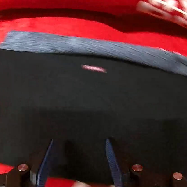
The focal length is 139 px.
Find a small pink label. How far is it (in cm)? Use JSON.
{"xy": [94, 68], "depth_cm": 18.8}
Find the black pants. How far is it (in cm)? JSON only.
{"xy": [97, 109], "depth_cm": 17.1}
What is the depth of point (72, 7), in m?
0.230
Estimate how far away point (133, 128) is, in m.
0.166
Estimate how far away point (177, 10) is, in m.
0.160
